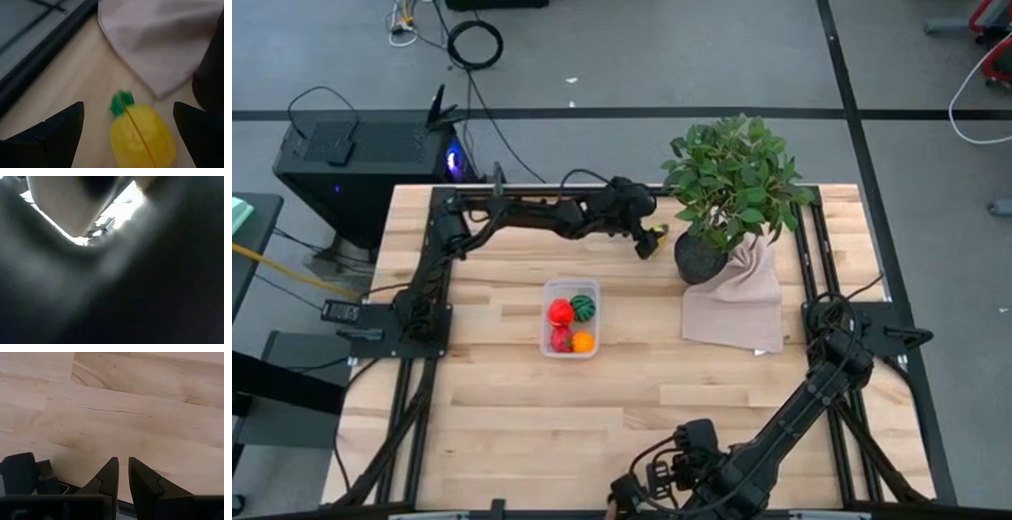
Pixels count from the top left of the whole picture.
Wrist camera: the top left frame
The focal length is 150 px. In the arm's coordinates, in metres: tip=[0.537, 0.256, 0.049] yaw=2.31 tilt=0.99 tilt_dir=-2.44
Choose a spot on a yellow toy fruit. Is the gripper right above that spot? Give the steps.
Yellow toy fruit: pixel (142, 136)
Spot straight below the gripper: (128, 116)
Gap right in the image ≈ 0.009 m
Gap up in the image ≈ -0.016 m
Image right, in the arm's axes = (cos(yaw), sin(yaw)) = (cos(2.31), sin(2.31)) = (-0.674, 0.739)
Image up, in the arm's axes = (-sin(yaw), cos(yaw)) = (-0.739, -0.674)
Move = gap right · image right + gap up · image up = 0.009 · (-0.674, 0.739) + (-0.016) · (-0.739, -0.674) = (0.006, 0.017) m
Target = tip + move = (0.537, 0.256) + (0.006, 0.017) = (0.543, 0.273) m
Length of the move = √(0.006² + 0.017²) = 0.018 m
Lined up (within 0.02 m)? 0.018 < 0.02, so yes
